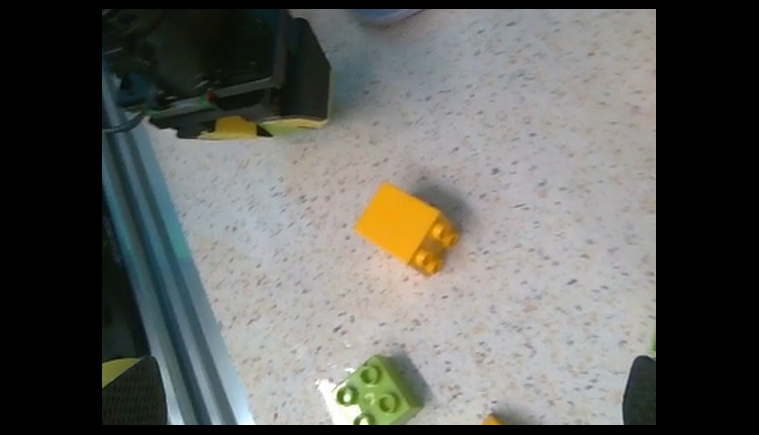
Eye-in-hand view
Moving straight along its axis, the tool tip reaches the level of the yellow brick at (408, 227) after 0.176 m.
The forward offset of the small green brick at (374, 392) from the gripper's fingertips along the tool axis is 0.130 m.
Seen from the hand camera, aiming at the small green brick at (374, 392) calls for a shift down.
